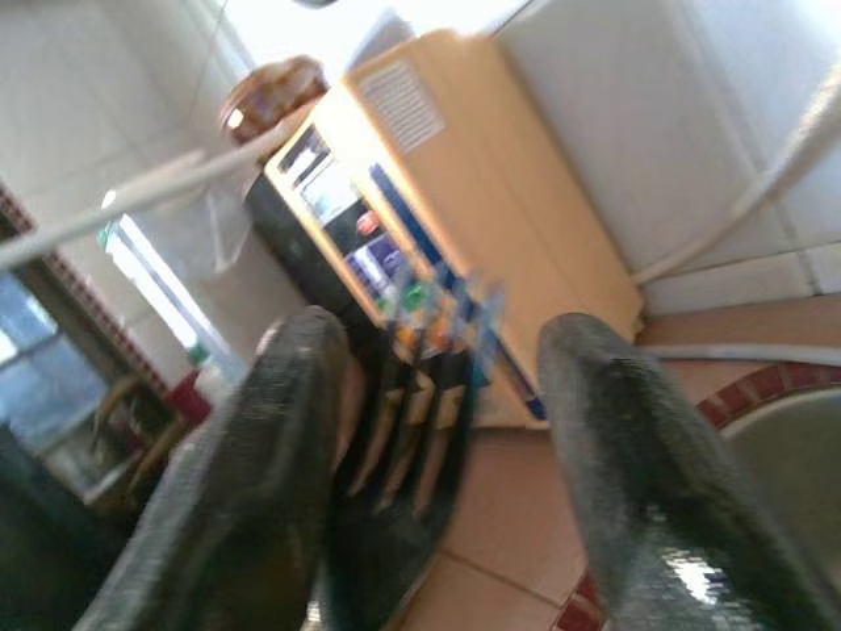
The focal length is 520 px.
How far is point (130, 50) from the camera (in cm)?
86.3
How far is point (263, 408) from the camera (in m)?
0.068
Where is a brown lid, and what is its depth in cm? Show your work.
Pixel: (270, 92)
Edges: (222, 127), (318, 61)
Span in pixels = sqrt((318 - 222)^2 + (127 - 61)^2) = 116 px
True span ≈ 11.1 cm
Distance = focal length * true span / span in pixels = 520 * 11.1 / 116 = 49.8 cm
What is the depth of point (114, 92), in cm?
84.9
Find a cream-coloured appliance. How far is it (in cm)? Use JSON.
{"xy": [460, 222], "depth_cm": 33.6}
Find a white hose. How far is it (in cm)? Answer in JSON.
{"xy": [758, 203], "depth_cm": 34.6}
